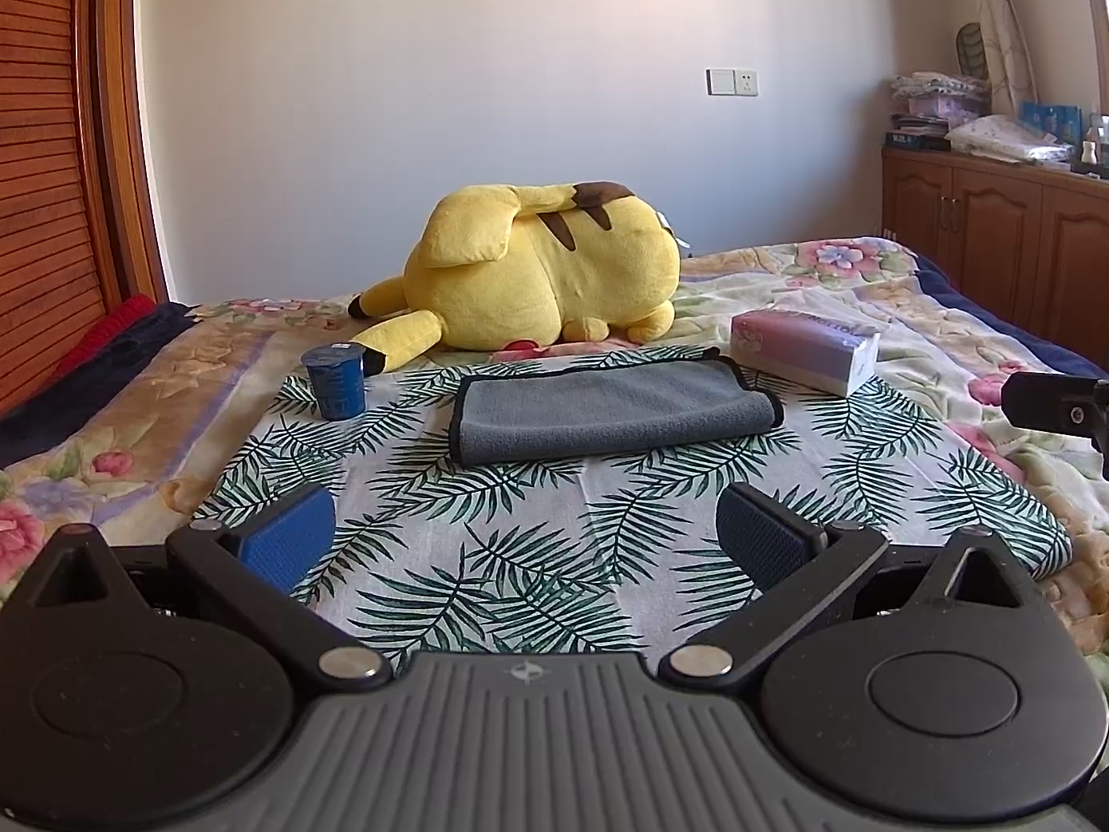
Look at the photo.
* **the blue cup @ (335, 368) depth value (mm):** 560
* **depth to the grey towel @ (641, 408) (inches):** 21.3
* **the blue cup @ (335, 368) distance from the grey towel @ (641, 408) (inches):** 11.7
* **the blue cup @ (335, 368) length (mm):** 76
